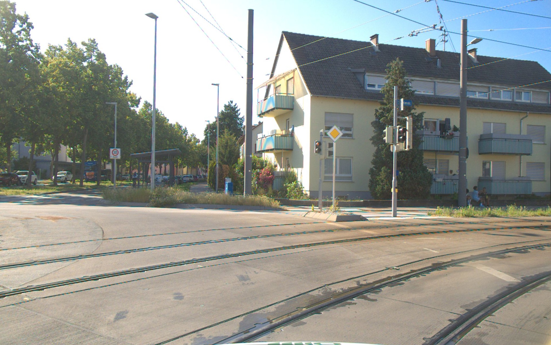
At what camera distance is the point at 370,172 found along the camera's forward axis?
27888 mm

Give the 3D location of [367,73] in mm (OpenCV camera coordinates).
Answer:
(5964, -6246, 31575)

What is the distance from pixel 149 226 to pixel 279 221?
3.94 m

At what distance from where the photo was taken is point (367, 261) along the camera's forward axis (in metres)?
8.08

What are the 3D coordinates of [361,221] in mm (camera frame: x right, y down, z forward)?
(2555, 1550, 14472)

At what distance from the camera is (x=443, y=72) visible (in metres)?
36.5

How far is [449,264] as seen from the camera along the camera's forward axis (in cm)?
803

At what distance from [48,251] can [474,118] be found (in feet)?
106

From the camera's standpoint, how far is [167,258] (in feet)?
25.7

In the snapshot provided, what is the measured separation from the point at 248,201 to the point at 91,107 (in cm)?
2587

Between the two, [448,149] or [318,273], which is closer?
[318,273]

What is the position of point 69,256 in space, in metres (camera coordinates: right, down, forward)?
(-3.54, 1.38, 7.79)

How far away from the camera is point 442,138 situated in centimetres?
3146

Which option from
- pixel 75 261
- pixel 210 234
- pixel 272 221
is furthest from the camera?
pixel 272 221

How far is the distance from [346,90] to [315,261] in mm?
24015

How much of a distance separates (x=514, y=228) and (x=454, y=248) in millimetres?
5219

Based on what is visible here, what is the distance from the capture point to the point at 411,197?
26.8 metres

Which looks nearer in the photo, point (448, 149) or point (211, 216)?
point (211, 216)

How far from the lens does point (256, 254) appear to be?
8487 mm

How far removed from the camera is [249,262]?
768 cm

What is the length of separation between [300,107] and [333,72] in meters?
3.39

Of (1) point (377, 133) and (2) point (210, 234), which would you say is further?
(1) point (377, 133)

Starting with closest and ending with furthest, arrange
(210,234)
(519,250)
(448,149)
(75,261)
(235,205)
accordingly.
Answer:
1. (75,261)
2. (519,250)
3. (210,234)
4. (235,205)
5. (448,149)
